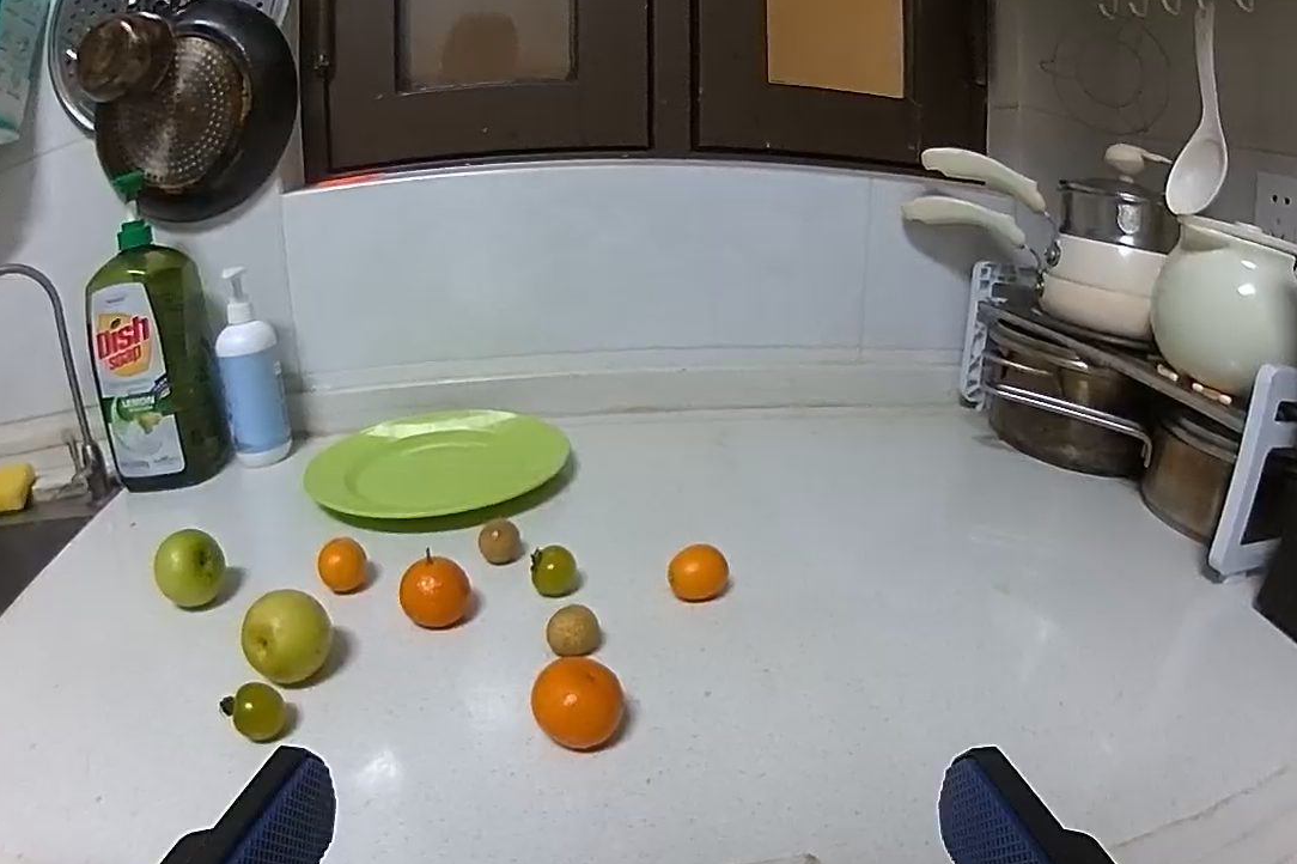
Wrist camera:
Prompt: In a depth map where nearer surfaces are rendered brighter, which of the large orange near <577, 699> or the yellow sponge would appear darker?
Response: The yellow sponge.

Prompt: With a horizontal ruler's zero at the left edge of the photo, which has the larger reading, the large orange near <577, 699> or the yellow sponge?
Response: The large orange.

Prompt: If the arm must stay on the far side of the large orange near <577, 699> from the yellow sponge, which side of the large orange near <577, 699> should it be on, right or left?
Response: Right.

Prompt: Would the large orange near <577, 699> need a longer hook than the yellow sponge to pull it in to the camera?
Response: No.

